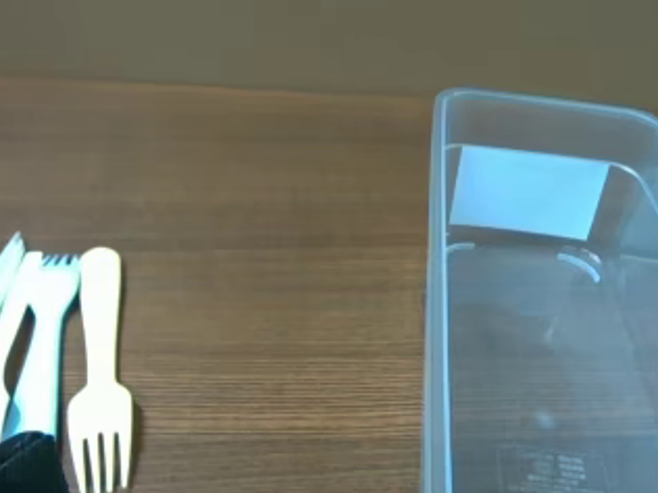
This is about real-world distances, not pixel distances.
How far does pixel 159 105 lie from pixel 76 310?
25.5 centimetres

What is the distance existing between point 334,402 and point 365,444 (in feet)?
0.090

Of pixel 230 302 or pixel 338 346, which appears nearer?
pixel 338 346

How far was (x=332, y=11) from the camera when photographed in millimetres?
569

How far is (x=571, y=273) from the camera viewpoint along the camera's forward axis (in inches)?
16.02

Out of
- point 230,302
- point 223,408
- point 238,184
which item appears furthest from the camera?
point 238,184

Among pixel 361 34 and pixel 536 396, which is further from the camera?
pixel 361 34

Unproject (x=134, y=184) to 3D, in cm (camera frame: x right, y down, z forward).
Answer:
(-12.9, -4.2, 46.5)

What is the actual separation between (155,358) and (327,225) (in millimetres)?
147

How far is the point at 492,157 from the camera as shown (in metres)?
0.392

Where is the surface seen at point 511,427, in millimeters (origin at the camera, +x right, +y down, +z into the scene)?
(85, 84, 309)

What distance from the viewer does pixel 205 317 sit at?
36.3 cm

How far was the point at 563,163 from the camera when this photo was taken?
393mm

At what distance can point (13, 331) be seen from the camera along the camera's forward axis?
34.1 centimetres

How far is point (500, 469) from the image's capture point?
29.1 cm

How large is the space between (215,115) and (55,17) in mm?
157

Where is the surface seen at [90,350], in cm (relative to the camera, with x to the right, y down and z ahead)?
(-11.3, 5.0, 33.7)

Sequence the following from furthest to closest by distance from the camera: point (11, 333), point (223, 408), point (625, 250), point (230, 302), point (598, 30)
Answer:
point (598, 30) → point (625, 250) → point (230, 302) → point (11, 333) → point (223, 408)

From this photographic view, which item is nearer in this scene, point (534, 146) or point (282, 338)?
point (282, 338)

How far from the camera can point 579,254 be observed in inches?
16.53

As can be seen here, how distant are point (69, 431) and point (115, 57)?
39.3 centimetres

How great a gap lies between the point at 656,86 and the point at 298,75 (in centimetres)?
33.6

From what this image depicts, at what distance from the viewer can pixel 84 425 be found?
0.960 ft
